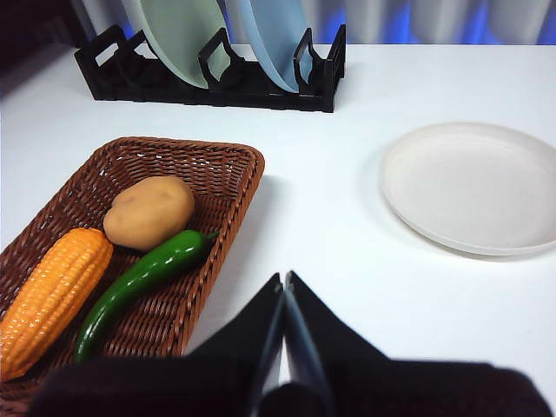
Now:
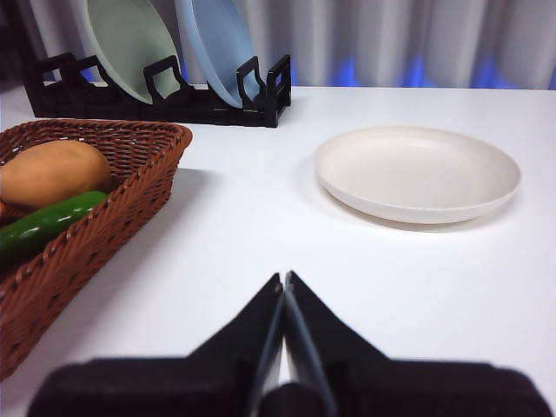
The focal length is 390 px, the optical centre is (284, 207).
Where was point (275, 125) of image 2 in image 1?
[332, 110]
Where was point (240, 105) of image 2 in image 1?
[296, 90]
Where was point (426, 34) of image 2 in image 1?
out of view
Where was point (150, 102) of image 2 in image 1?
[206, 86]
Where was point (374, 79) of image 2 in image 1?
[433, 33]
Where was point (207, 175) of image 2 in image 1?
[274, 182]
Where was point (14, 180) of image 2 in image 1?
[121, 229]
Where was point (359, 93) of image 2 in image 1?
[416, 53]
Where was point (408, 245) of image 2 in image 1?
[474, 275]
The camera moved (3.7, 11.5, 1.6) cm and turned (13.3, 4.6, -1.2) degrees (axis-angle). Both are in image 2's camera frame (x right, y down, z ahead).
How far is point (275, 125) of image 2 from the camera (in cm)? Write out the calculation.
In image 1: (332, 110)
Lens distortion: small
Without the rotation = (332, 110) rotated by (-13.3, -4.6, 1.2) degrees = (300, 203)
Parallax in y = 203 - 125 = 78 px
Pixels from centre = 203 - 207 = -4 px
Depth = (focal length * move down - pixels from centre * move ahead) / parallax = (390 * 11.5 - (-4) * 1.6) / 78 = (4485 - (-6.4)) / 78 = 4491.4 / 78 = 57.6 cm
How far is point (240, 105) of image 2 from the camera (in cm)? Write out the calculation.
In image 1: (296, 90)
Lens distortion: small
Without the rotation = (296, 90) rotated by (-13.3, -4.6, 1.2) degrees = (266, 184)
Parallax in y = 184 - 105 = 79 px
Pixels from centre = 184 - 207 = -23 px
Depth = (focal length * move down - pixels from centre * move ahead) / parallax = (390 * 11.5 - (-23) * 1.6) / 79 = (4485 - (-36.8)) / 79 = 4521.8 / 79 = 57.2 cm
